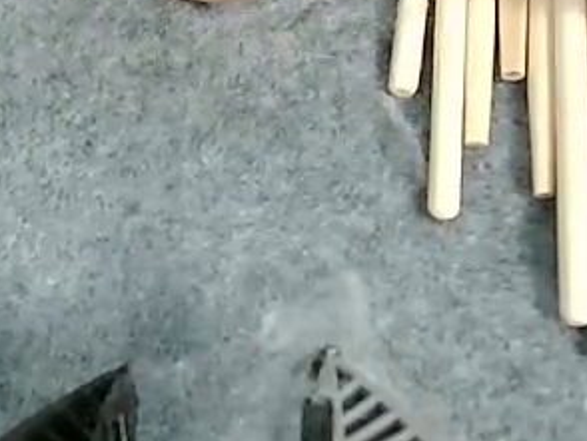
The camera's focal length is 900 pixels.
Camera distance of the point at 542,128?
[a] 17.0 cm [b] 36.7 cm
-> [a]
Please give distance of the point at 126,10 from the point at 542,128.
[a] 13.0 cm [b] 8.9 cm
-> [b]
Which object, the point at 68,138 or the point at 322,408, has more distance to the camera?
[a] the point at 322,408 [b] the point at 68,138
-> [b]
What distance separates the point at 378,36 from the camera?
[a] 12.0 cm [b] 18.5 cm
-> [b]
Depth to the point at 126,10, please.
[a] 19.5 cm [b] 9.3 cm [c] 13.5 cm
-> [a]
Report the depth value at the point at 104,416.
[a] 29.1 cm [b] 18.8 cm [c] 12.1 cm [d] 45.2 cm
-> [c]
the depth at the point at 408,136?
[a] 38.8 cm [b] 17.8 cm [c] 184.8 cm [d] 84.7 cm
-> [b]
